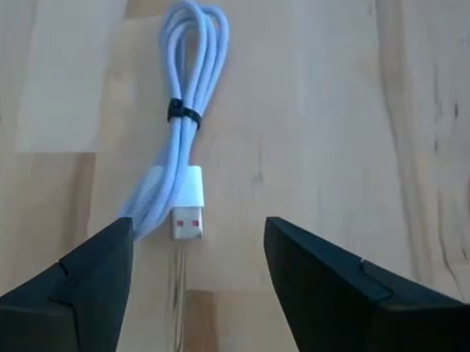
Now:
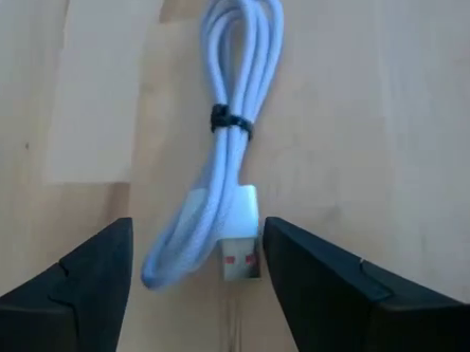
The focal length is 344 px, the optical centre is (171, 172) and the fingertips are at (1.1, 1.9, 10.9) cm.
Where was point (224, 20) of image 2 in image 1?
[181, 28]
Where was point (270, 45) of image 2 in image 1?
[217, 54]
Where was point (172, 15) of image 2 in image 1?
[134, 13]
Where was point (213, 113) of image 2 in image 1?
[170, 105]
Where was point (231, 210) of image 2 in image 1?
[182, 185]
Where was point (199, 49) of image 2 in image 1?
[158, 48]
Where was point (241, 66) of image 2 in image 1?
[194, 69]
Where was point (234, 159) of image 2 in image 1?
[186, 143]
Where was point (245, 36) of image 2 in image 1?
[197, 45]
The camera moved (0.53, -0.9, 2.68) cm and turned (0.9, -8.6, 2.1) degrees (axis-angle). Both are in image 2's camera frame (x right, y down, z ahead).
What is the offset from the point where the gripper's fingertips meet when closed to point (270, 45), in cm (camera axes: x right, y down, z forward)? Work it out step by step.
In image 1: (217, 54)
Lens distortion: small
Without the rotation = (217, 54) rotated by (-0.9, 8.6, -2.1) degrees = (266, 54)
Shift in y = 54 - 45 = 9 px, too small to triangulate
Depth by eye ≈ 12.1 cm
Right of the camera = (x - centre x) * depth / focal length = (270 - 171) * 12.1 / 344 = 3.5 cm
Down from the camera = (y - centre y) * depth / focal length = (45 - 172) * 12.1 / 344 = -4.5 cm
From the fingertips = (right, down, depth) - fingertips = (3.5, -4.5, 12.1) - (1.1, 1.9, 10.9) = (2.4, -6.4, 1.2) cm
If I closed now, would that point be between the fingertips? no
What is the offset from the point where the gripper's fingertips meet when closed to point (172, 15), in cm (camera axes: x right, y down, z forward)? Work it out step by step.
In image 1: (134, 13)
Lens distortion: small
Without the rotation = (134, 13) rotated by (-0.9, 8.6, -2.1) degrees = (180, 21)
Shift in x = 180 - 172 = 8 px, too small to triangulate
Depth by eye ≈ 14.9 cm
Right of the camera = (x - centre x) * depth / focal length = (172 - 171) * 14.9 / 344 = 0.0 cm
Down from the camera = (y - centre y) * depth / focal length = (15 - 172) * 14.9 / 344 = -6.8 cm
From the fingertips = (right, down, depth) - fingertips = (0.0, -6.8, 14.9) - (1.1, 1.9, 10.9) = (-1.1, -8.7, 4.0) cm
If I closed now, would that point be between the fingertips? no
